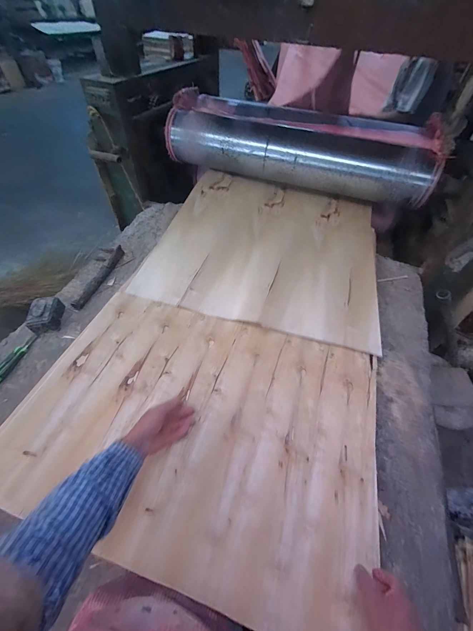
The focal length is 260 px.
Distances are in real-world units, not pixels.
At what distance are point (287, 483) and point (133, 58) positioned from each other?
154.3 cm

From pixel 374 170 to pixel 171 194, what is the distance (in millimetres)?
982

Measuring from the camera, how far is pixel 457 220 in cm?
93.0

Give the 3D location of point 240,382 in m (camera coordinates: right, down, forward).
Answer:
(0.010, 0.179, 0.682)

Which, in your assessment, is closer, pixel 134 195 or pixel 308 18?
pixel 308 18

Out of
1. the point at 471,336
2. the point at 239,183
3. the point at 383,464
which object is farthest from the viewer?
the point at 471,336

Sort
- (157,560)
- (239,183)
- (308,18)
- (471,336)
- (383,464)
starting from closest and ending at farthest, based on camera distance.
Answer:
(157,560) < (383,464) < (308,18) < (239,183) < (471,336)

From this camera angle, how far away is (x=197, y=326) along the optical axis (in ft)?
2.609

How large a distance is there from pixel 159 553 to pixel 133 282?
722 millimetres

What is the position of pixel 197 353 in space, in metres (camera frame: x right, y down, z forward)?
(-0.113, 0.108, 0.736)

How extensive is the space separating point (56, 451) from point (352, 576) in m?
0.638

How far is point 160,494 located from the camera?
531 mm

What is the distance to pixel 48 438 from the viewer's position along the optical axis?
23.04 inches

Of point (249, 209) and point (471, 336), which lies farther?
point (471, 336)

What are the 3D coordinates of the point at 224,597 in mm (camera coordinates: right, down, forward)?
(-20, 486, 440)

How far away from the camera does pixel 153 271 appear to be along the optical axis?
91.1cm

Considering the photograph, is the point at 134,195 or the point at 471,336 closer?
the point at 134,195

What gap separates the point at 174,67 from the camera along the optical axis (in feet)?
4.405

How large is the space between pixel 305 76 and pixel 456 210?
6.281ft

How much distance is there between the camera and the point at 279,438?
596 millimetres

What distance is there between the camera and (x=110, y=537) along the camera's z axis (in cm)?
48.3

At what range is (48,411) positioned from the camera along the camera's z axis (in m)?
0.618

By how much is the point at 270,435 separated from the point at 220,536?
21.0cm
